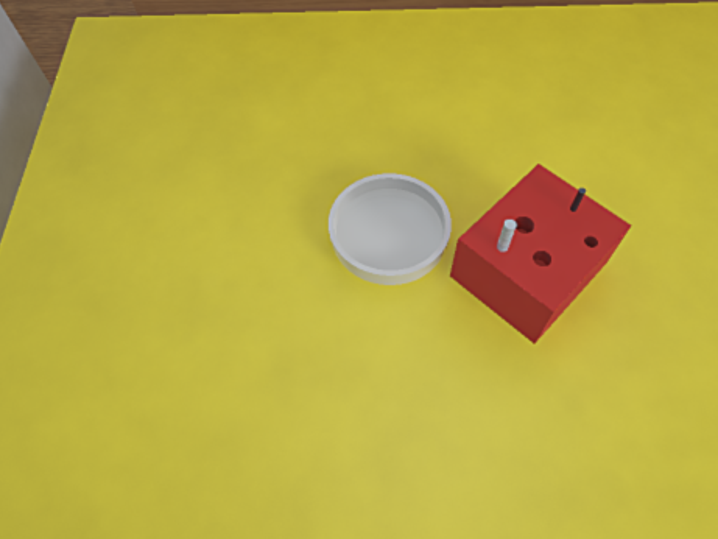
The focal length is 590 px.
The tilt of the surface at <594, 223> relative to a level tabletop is 0 deg.
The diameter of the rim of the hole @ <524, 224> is 1.5 centimeters.
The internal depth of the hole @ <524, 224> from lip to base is 1.7 centimeters.
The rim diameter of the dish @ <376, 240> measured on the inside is 9.0 centimeters.
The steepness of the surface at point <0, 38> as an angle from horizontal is 90 deg.
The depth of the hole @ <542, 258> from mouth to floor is 1.3 centimeters.
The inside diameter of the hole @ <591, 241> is 1.0 centimeters.
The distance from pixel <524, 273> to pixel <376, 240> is 12.9 centimeters.
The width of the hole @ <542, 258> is 1.3 centimeters.
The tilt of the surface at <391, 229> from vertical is 90 deg.
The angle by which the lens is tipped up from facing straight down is 30 deg.
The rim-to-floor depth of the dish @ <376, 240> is 1.3 centimeters.
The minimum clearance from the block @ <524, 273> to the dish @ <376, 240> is 1.3 centimeters.
